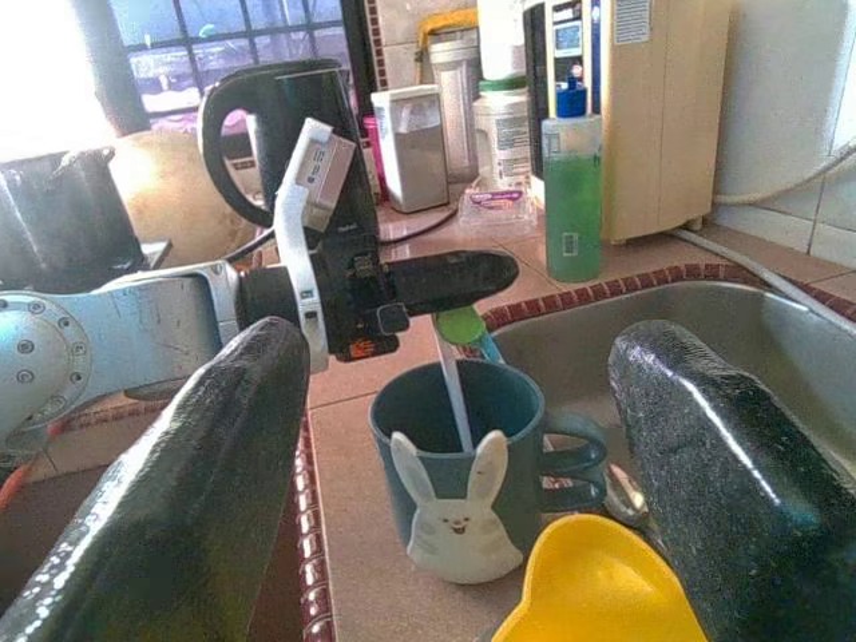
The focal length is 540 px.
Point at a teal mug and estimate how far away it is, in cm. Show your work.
Pixel: (468, 508)
Opposite edges: (388, 490), (603, 436)
Size in pixels = √((603 - 388)² + (490 - 436)²) = 222 px
Actual size ≈ 10.4 cm
Distance = focal length · actual size / size in pixels = 540 · 10.4 / 222 = 25.3 cm
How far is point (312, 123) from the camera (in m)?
0.248
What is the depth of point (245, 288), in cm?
24.2
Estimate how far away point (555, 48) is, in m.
0.632
